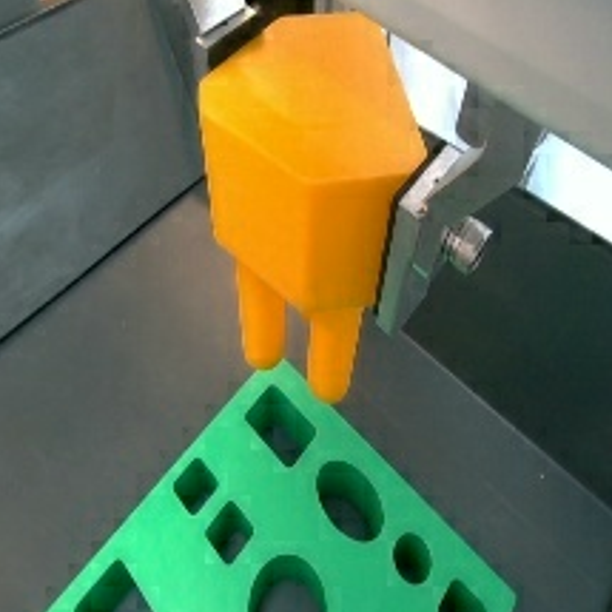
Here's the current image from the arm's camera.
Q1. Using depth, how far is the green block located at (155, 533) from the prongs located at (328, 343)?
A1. The distance is about 224 millimeters.

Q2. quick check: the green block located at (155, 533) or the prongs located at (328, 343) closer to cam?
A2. The prongs is the nearer one.

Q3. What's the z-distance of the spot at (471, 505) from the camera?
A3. I'd say 383 millimeters.

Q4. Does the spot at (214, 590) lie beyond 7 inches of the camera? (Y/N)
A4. Y

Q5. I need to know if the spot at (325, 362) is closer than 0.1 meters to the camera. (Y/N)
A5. N

